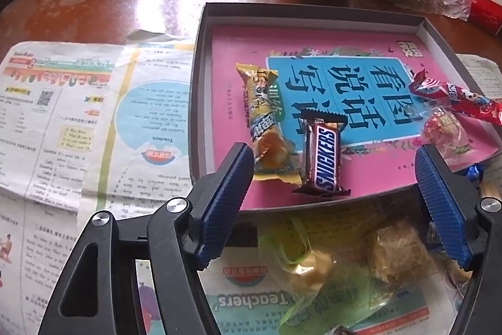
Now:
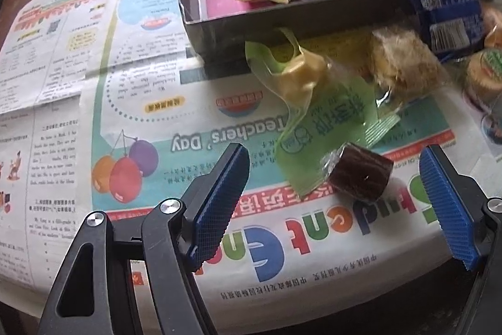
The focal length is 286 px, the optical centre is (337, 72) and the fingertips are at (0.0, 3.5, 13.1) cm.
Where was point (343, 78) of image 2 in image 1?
[344, 272]
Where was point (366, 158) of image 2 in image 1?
out of view
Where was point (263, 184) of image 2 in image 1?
out of view
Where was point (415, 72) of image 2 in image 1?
[408, 271]
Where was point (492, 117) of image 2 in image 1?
[463, 294]
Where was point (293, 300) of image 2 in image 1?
out of view
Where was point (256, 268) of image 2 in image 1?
out of view
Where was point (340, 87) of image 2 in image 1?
[341, 280]
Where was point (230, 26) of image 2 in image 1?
[244, 214]
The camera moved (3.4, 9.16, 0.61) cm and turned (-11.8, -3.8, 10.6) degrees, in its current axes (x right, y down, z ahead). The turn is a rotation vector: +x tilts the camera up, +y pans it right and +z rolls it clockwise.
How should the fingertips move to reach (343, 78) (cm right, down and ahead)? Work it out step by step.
Same point in image 1: (344, 272)
Lens distortion: too large to triangulate
Estimated depth ≈ 17.6 cm
Right of the camera = (x − centre x) × depth ÷ focal length = (343 − 337) × 17.6 ÷ 286 = 0.4 cm
Down from the camera = (y − centre y) × depth ÷ focal length = (78 − 72) × 17.6 ÷ 286 = 0.4 cm
From the fingertips = (right, down, depth) − fingertips = (0.4, 0.4, 17.6) − (0.0, 3.5, 13.1) = (0.4, -3.1, 4.5) cm
Between the fingers? no
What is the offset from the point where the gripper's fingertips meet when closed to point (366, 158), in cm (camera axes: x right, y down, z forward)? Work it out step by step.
Same point in image 1: out of view, so can't triangulate
Estimated depth ≈ 13.8 cm
Right of the camera ≈ 1.4 cm
Down from the camera ≈ 4.3 cm
From the fingertips = (right, down, depth) − fingertips = (1.4, 4.3, 13.8) − (0.0, 3.5, 13.1) = (1.4, 0.8, 0.7) cm
Between the fingers? yes
